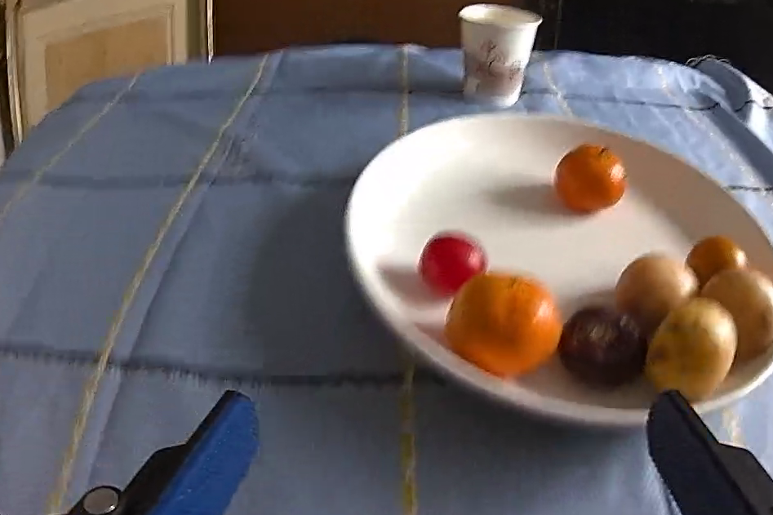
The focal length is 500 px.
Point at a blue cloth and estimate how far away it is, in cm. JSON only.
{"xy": [153, 258], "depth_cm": 26.6}
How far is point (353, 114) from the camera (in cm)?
42.0
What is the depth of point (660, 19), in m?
1.11
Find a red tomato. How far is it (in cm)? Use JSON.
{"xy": [451, 258], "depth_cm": 23.8}
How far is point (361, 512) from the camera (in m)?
0.17
